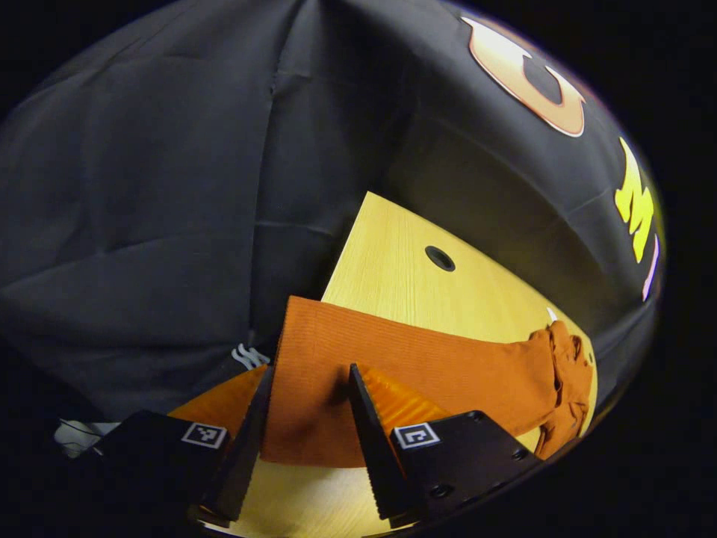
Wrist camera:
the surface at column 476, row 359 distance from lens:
8 in
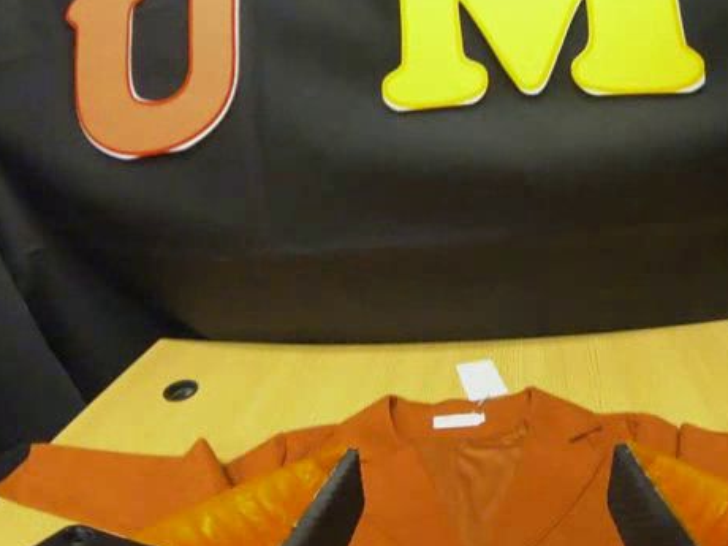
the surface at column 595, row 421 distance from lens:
17 in
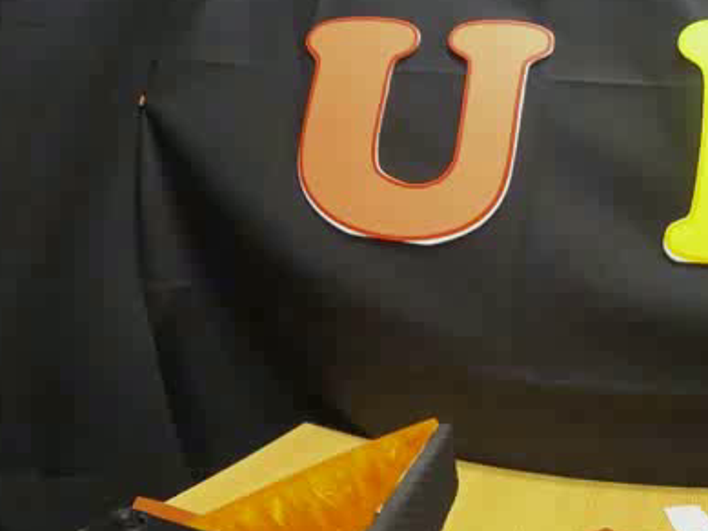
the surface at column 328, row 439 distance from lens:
26 in
